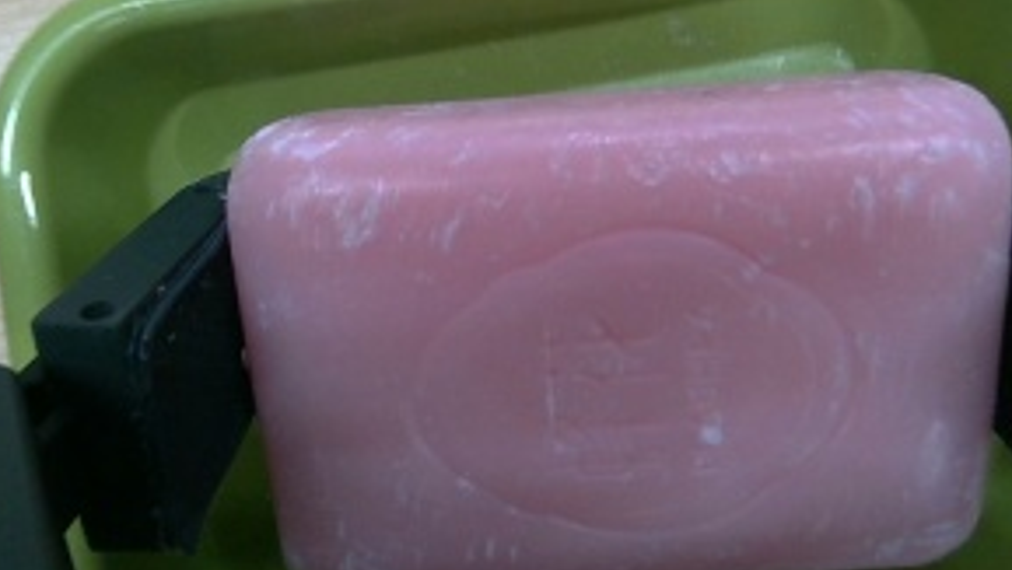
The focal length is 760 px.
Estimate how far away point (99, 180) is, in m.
0.093
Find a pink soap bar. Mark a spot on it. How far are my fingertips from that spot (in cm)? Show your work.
Where the fingertips would meet: at (590, 243), depth ≈ 11.4 cm
Pink soap bar: at (625, 305), depth ≈ 6.9 cm
Ahead = object depth - fingertip depth = 6.9 - 11.4 = -4.5 cm
Right of the fingertips ≈ -0.1 cm
Down from the fingertips ≈ 0.3 cm
Total distance = sqrt(ahead^2 + right^2 + down^2) = sqrt((-4.5)^2 + (-0.1)^2 + 0.3^2) = 4.5 cm
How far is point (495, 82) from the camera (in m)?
0.107
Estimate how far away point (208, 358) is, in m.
0.074
